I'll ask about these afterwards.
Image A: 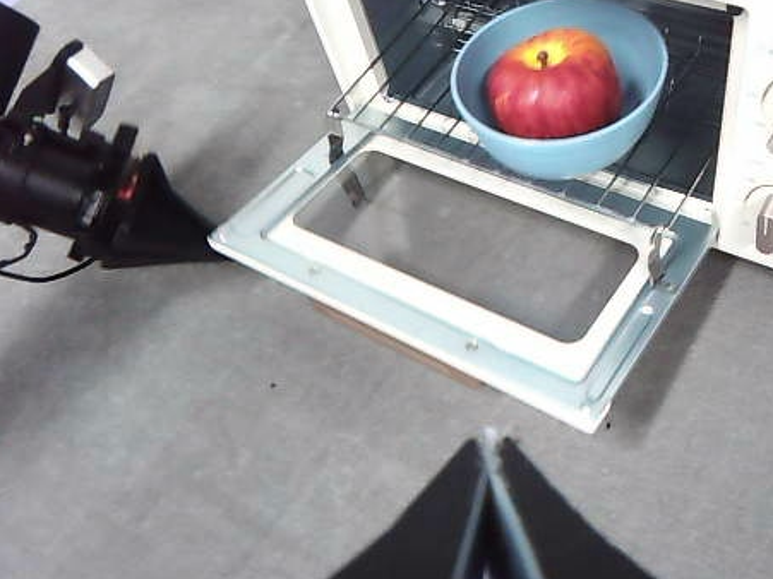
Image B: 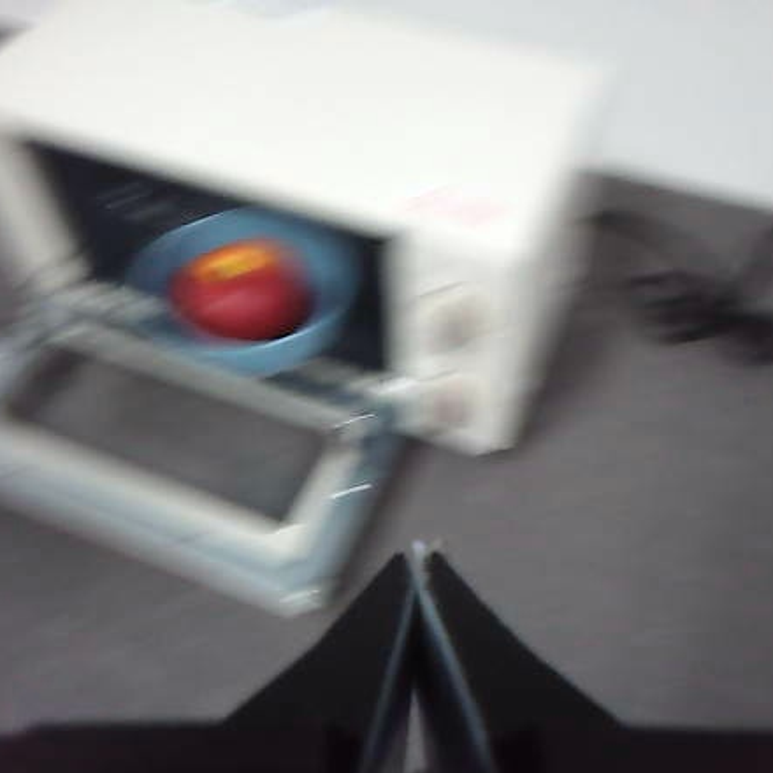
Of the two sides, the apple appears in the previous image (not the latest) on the right.
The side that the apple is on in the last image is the left.
